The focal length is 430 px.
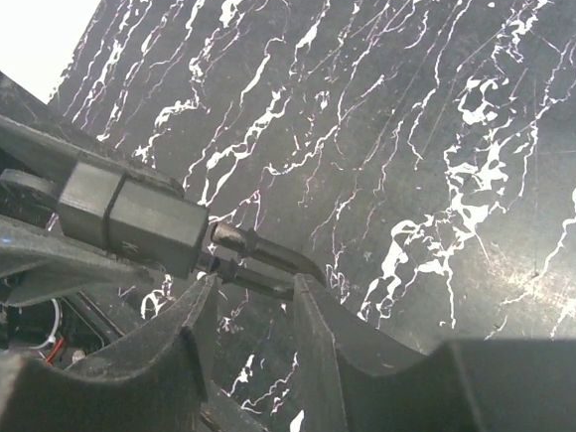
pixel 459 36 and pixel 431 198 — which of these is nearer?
pixel 431 198

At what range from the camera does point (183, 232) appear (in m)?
0.146

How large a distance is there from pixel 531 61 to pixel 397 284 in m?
0.207

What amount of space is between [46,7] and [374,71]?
1.738 feet

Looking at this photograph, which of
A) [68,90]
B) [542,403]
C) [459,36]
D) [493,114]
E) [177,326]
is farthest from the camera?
[68,90]

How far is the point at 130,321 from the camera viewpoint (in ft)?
1.500

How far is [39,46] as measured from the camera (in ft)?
2.118

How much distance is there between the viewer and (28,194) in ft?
0.518

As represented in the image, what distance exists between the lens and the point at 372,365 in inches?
2.71

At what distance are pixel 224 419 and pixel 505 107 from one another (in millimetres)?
357

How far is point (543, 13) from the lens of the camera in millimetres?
360

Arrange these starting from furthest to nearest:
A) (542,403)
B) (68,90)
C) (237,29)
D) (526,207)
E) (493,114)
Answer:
1. (68,90)
2. (237,29)
3. (493,114)
4. (526,207)
5. (542,403)

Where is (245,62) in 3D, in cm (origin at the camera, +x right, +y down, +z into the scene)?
(-4.8, -17.1, 48.3)

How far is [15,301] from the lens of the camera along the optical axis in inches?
7.02

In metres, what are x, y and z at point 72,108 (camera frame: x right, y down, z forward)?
(-0.308, -0.153, 0.600)

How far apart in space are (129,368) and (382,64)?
0.396 m

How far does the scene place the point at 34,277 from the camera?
17.5 cm

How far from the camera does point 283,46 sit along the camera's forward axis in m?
0.465

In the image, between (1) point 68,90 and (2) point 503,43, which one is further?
(1) point 68,90

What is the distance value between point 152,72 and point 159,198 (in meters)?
0.457

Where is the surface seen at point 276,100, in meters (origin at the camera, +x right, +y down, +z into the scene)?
(-0.013, -0.119, 0.450)

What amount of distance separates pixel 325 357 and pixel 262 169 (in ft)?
1.172

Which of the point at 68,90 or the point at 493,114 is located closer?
the point at 493,114
